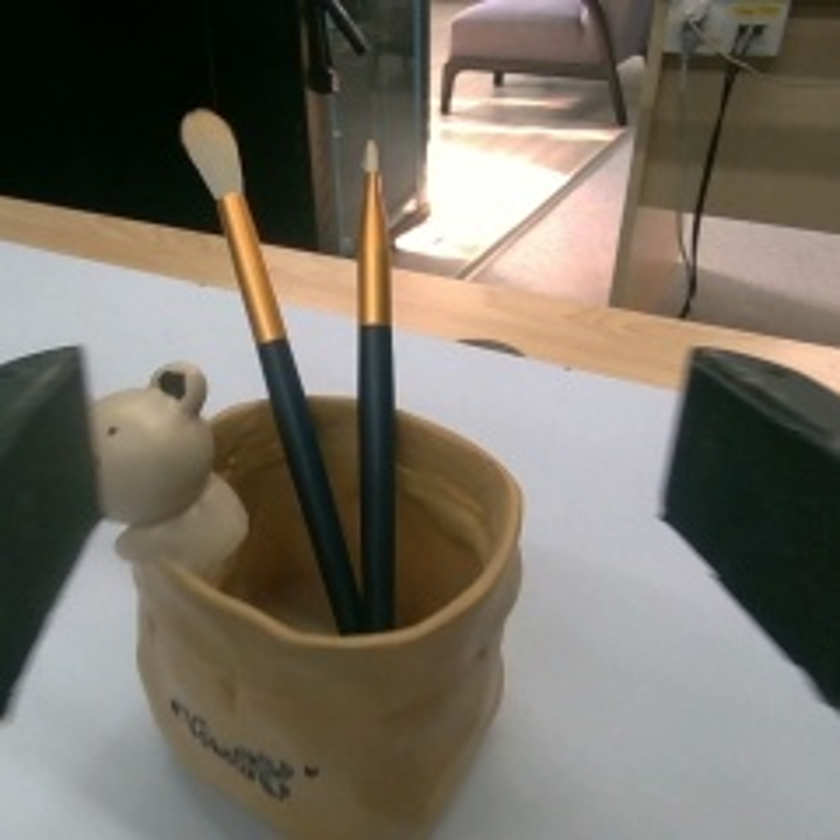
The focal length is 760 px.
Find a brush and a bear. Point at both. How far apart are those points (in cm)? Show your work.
Brush: pixel (211, 148), depth ≈ 17.4 cm
Bear: pixel (176, 505), depth ≈ 13.6 cm
Difference across the image ≈ 7.7 cm
Depth difference = 17.4 - 13.6 = 3.8 cm
Total distance = √(difference across the image² + depth difference²) = √(7.7² + 3.8²) = 8.6 cm
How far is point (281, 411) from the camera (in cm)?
16.4
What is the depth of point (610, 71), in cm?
304.1
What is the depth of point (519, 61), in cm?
320.1
